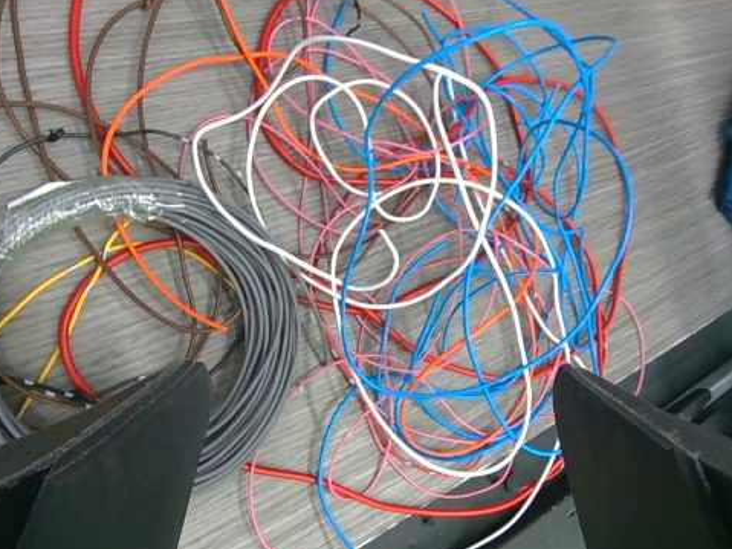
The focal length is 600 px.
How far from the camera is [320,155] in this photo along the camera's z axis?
0.258 metres

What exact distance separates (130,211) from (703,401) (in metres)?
0.382

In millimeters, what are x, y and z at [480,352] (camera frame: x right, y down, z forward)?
(59, 40, 306)

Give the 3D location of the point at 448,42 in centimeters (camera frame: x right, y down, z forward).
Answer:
(4.2, -11.9, 31.1)

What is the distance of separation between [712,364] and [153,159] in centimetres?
41.8

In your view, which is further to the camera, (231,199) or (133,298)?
(231,199)

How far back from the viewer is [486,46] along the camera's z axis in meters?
0.324

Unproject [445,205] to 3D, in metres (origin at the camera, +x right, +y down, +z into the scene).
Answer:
(0.040, -0.034, 0.302)

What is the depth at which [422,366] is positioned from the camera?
28.7 cm

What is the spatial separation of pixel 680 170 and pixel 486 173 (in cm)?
20.3

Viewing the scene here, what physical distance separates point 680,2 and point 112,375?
441 mm

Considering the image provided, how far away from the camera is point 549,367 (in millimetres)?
325

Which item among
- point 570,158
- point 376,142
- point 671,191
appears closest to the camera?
point 376,142

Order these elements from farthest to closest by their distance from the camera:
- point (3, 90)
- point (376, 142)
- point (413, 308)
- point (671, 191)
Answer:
point (671, 191)
point (413, 308)
point (376, 142)
point (3, 90)

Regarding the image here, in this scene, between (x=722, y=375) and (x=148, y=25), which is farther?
(x=722, y=375)

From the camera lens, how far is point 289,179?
0.263 m

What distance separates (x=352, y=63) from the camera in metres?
0.283

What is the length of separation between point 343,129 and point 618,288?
0.202 meters

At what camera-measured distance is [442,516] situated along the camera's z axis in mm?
279

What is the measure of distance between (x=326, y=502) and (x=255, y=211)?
12.4 centimetres

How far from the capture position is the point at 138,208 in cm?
21.3

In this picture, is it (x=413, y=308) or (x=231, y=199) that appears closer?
(x=231, y=199)

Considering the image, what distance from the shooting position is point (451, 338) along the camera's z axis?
29.8cm
